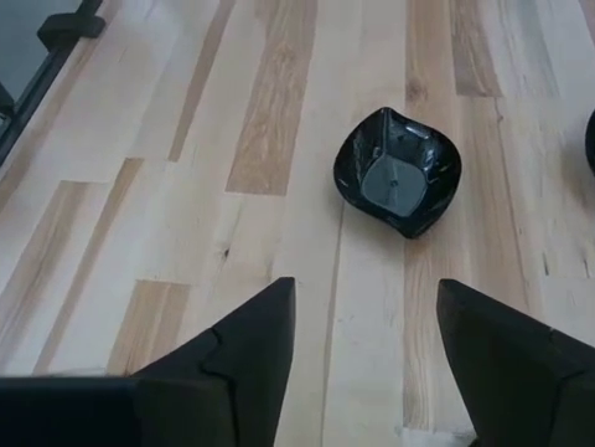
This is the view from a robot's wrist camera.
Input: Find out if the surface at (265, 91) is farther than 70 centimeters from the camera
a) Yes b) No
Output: b) No
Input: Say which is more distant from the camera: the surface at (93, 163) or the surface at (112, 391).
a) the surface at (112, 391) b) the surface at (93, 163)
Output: b) the surface at (93, 163)
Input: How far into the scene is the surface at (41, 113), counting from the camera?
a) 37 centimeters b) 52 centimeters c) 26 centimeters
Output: a) 37 centimeters
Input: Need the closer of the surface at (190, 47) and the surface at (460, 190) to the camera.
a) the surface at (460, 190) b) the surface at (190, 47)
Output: a) the surface at (460, 190)
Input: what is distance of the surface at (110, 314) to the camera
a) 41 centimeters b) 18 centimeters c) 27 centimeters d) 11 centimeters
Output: c) 27 centimeters
